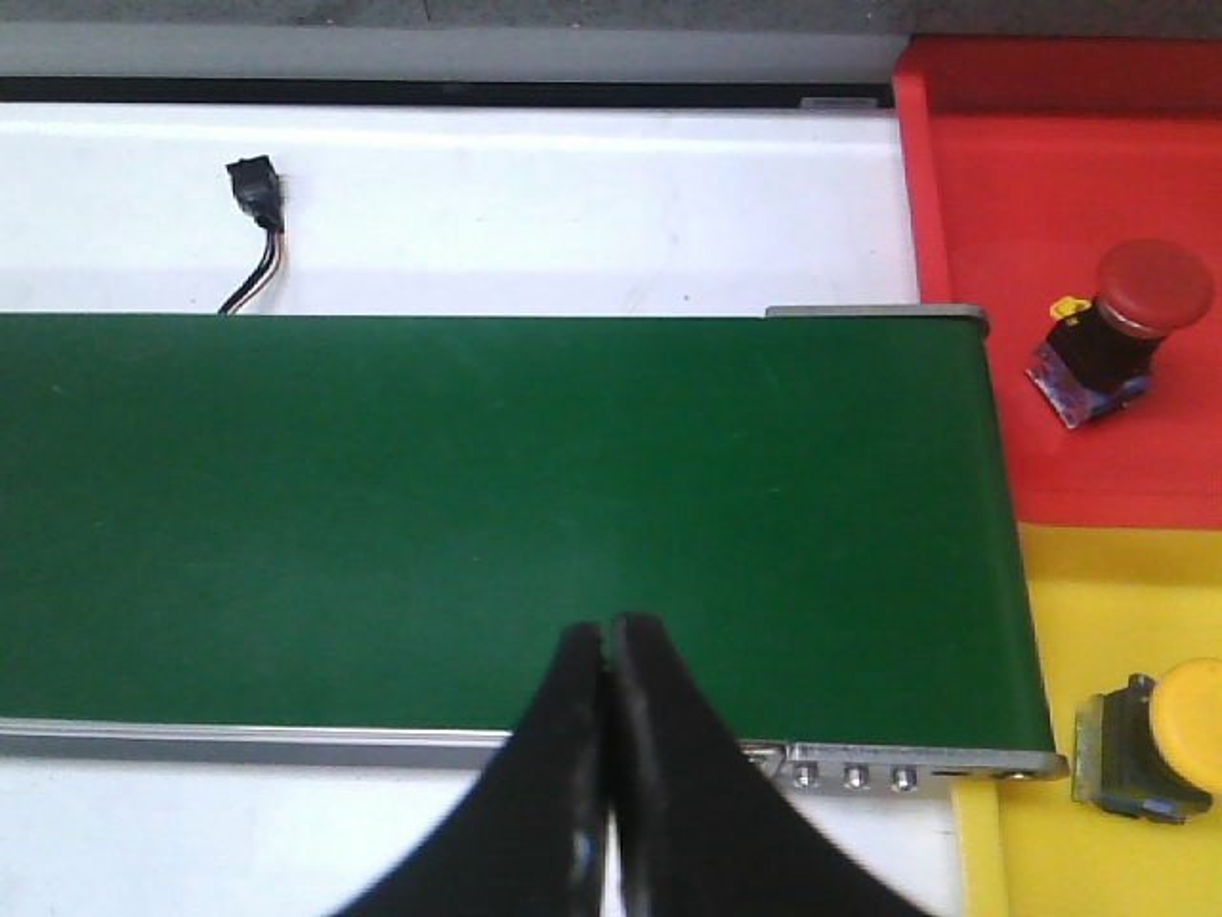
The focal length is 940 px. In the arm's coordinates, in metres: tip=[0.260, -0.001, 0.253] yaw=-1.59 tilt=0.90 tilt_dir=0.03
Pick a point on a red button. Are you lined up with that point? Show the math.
Red button: at (1156, 285)
Where the gripper would land if lowered straight down: (666, 863)
Offset right in the image ≈ 0.179 m
Offset up in the image ≈ 0.179 m
Image right, in the arm's axes = (cos(yaw), sin(yaw)) = (cos(-1.59), sin(-1.59)) = (-0.019, -1.000)
Image up, in the arm's axes = (-sin(yaw), cos(yaw)) = (1.000, -0.019)
Move = offset right * image right + offset up * image up = 0.179 * (-0.019, -1.000) + 0.179 * (1.000, -0.019) = (0.176, -0.182) m
Target = tip + move = (0.260, -0.001) + (0.176, -0.182) = (0.436, -0.183) m
Length of the move = sqrt(0.176^2 + (-0.182)^2) = 0.253 m
Lined up (within 0.02 m)? 0.253 >= 0.02, so no
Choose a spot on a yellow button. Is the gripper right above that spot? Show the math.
Yellow button: at (1186, 702)
Where the gripper would land if lowered straight down: (666, 863)
Offset right in the image ≈ 0.148 m
Offset up in the image ≈ 0.038 m
Image right, in the arm's axes = (cos(yaw), sin(yaw)) = (cos(-1.59), sin(-1.59)) = (-0.019, -1.000)
Image up, in the arm's axes = (-sin(yaw), cos(yaw)) = (1.000, -0.019)
Move = offset right * image right + offset up * image up = 0.148 * (-0.019, -1.000) + 0.038 * (1.000, -0.019) = (0.035, -0.149) m
Target = tip + move = (0.260, -0.001) + (0.035, -0.149) = (0.295, -0.150) m
Length of the move = sqrt(0.035^2 + (-0.149)^2) = 0.153 m
Lined up (within 0.02 m)? 0.153 >= 0.02, so no
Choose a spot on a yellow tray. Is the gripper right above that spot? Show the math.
Yellow tray: at (1127, 600)
Where the gripper would land if lowered straight down: (666, 863)
Offset right in the image ≈ 0.174 m
Offset up in the image ≈ 0.094 m
Image right, in the arm's axes = (cos(yaw), sin(yaw)) = (cos(-1.59), sin(-1.59)) = (-0.019, -1.000)
Image up, in the arm's axes = (-sin(yaw), cos(yaw)) = (1.000, -0.019)
Move = offset right * image right + offset up * image up = 0.174 * (-0.019, -1.000) + 0.094 * (1.000, -0.019) = (0.091, -0.176) m
Target = tip + move = (0.260, -0.001) + (0.091, -0.176) = (0.351, -0.177) m
Length of the move = sqrt(0.091^2 + (-0.176)^2) = 0.198 m
Lined up (within 0.02 m)? 0.198 >= 0.02, so no
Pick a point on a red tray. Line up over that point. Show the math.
Red tray: at (1051, 151)
Where the gripper would land if lowered straight down: (666, 863)
Offset right in the image ≈ 0.197 m
Offset up in the image ≈ 0.317 m
Image right, in the arm's axes = (cos(yaw), sin(yaw)) = (cos(-1.59), sin(-1.59)) = (-0.019, -1.000)
Image up, in the arm's axes = (-sin(yaw), cos(yaw)) = (1.000, -0.019)
Move = offset right * image right + offset up * image up = 0.197 * (-0.019, -1.000) + 0.317 * (1.000, -0.019) = (0.313, -0.203) m
Target = tip + move = (0.260, -0.001) + (0.313, -0.203) = (0.573, -0.204) m
Length of the move = sqrt(0.313^2 + (-0.203)^2) = 0.373 m
Lined up to begin with (within 0.02 m)? 0.373 >= 0.02, so no
